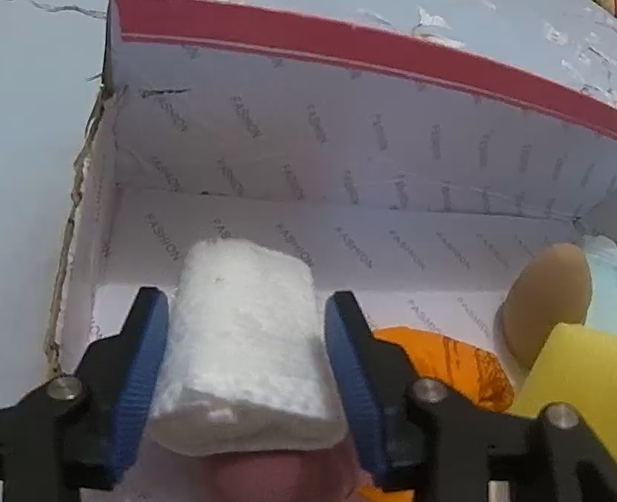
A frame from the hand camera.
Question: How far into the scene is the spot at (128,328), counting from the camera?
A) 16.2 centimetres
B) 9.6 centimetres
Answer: B)

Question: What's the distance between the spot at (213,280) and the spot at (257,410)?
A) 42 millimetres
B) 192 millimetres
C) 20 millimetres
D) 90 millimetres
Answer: A)

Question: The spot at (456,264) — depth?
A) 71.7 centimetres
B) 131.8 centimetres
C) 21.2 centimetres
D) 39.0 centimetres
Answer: C)

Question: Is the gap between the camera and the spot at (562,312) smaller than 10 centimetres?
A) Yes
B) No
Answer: B)

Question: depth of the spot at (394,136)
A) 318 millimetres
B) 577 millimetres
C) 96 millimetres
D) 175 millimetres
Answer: D)

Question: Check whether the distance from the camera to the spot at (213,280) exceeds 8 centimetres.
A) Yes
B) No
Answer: A)

